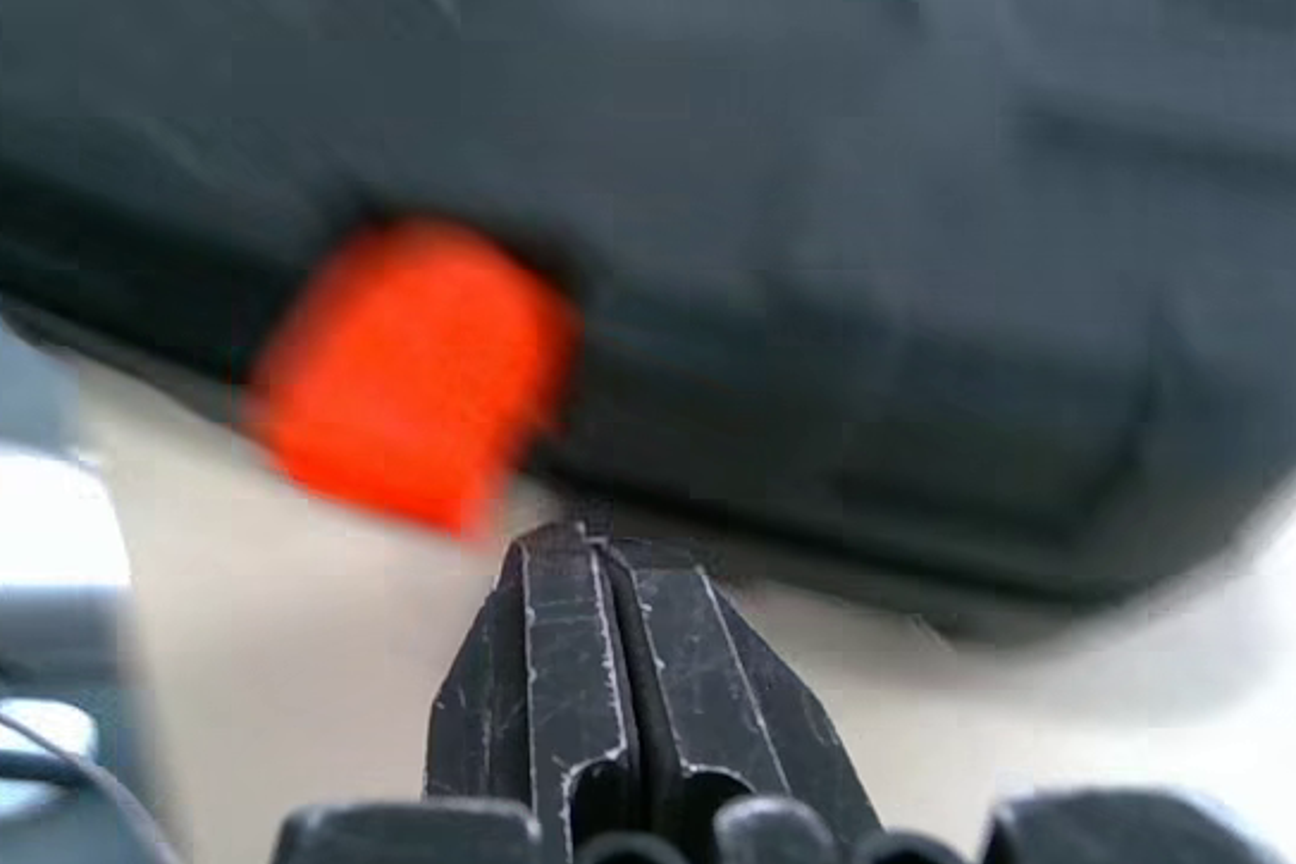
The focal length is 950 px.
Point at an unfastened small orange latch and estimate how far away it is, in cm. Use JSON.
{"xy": [406, 383], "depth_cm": 12.4}
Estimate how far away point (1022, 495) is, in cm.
12.3
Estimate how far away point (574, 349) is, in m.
0.123
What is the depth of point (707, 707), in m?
0.067
